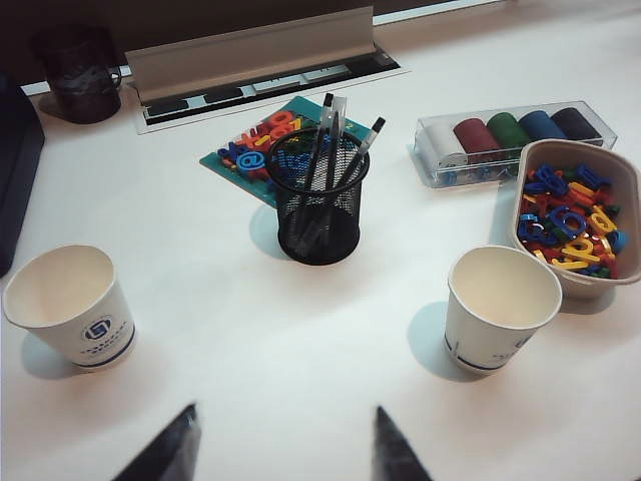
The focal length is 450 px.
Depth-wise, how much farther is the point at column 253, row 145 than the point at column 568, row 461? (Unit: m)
0.224 m.
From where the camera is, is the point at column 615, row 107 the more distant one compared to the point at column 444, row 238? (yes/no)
yes
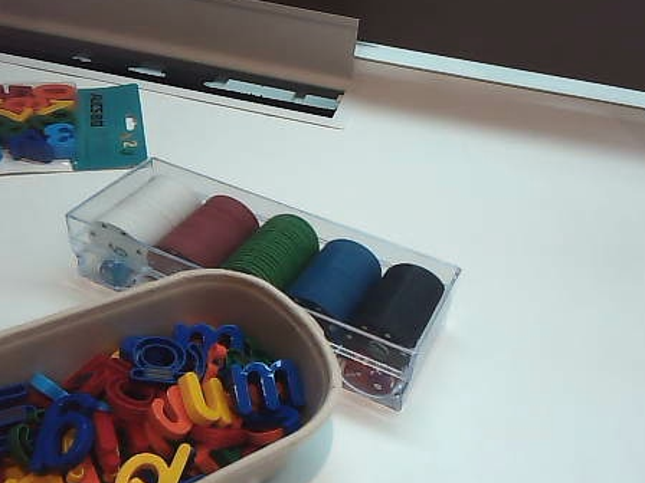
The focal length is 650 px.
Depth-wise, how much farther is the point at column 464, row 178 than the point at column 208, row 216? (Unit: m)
0.133 m.
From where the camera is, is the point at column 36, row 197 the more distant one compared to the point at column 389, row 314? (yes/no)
yes
